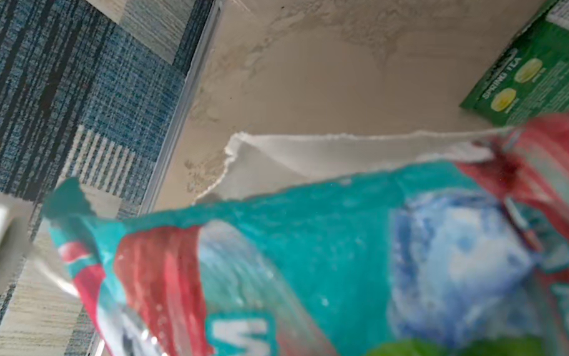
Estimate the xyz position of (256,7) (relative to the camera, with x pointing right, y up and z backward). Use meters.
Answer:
(-0.043, 0.213, -0.561)

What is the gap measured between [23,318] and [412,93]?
53.2 centimetres

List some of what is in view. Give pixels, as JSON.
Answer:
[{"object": "teal snack packet", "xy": [418, 321]}]

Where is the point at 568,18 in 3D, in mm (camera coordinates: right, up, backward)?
(192, 105, -340)

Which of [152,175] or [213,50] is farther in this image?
[152,175]

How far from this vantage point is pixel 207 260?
78 millimetres

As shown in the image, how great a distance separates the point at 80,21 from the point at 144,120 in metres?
0.164

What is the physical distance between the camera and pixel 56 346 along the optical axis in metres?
0.556

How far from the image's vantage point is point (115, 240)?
8.5cm

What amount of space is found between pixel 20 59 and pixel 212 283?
50.4cm

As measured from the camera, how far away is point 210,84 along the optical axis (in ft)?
1.842

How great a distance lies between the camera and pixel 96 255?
0.280ft

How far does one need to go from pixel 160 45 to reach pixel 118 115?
12.3 cm

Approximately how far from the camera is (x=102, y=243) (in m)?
0.086

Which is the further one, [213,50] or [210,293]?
[213,50]

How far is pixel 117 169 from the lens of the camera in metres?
0.590

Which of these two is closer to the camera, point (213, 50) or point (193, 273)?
point (193, 273)

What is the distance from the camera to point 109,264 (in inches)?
3.25
